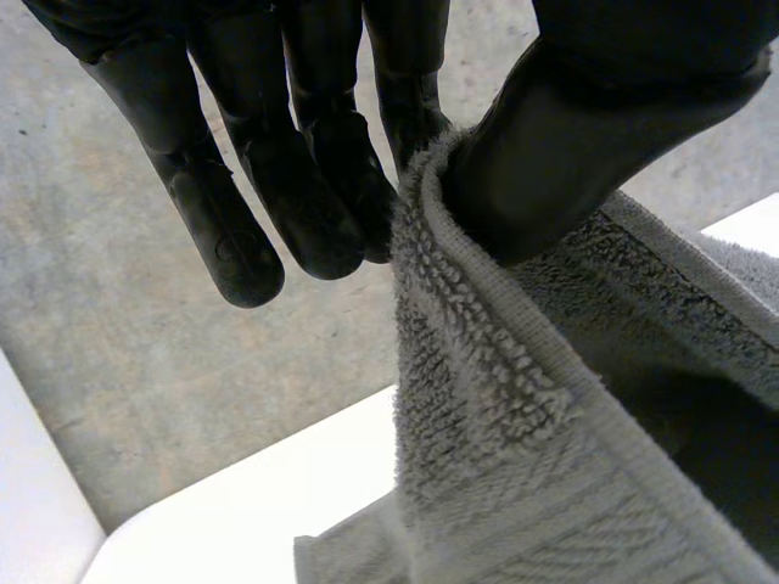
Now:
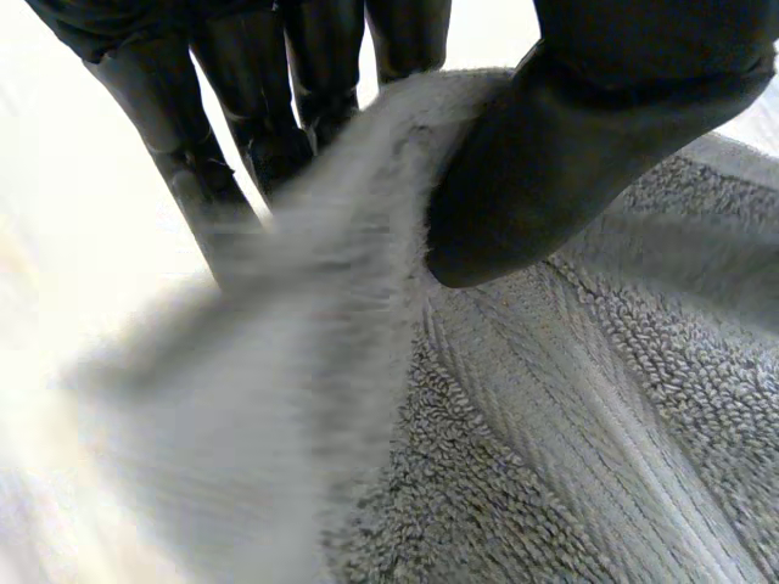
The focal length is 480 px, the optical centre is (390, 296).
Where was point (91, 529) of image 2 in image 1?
[103, 246]
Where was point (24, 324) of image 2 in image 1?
[68, 79]
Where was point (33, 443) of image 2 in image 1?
[67, 173]
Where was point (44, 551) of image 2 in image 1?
[69, 251]
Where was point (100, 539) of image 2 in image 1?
[108, 255]
